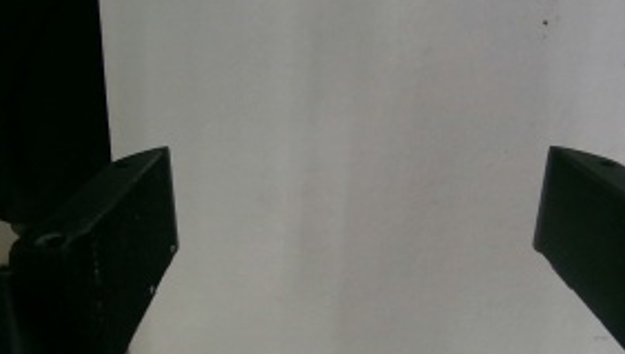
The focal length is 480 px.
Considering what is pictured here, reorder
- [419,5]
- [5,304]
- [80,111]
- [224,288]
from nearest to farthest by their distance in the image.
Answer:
[5,304] < [419,5] < [224,288] < [80,111]

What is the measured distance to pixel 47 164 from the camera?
0.983 feet

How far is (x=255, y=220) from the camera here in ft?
0.711

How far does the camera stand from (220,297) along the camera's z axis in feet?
0.740

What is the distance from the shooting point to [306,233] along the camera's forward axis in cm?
21.8

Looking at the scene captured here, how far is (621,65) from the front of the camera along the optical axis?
20.0 centimetres

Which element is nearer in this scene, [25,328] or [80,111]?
[25,328]

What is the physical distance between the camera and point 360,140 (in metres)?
0.208

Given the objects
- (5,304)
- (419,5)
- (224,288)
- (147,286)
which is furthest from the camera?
(224,288)

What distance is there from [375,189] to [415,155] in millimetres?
23

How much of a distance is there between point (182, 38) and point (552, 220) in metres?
0.160

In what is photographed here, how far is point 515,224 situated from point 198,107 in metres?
0.149

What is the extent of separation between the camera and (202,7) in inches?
7.73

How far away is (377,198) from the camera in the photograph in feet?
0.702

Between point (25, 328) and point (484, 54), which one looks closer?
point (25, 328)

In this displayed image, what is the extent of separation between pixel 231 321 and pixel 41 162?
0.168 m

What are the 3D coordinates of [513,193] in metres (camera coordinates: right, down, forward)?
(0.088, 0.007, 0.213)

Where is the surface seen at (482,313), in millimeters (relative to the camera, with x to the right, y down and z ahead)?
(78, 63, 226)

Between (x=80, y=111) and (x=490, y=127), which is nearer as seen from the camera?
(x=490, y=127)

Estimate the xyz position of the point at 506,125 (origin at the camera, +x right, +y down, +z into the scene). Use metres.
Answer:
(0.083, -0.023, 0.206)

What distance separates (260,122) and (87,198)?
13.1 cm

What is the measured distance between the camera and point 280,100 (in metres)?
0.205

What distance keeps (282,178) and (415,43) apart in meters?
0.081
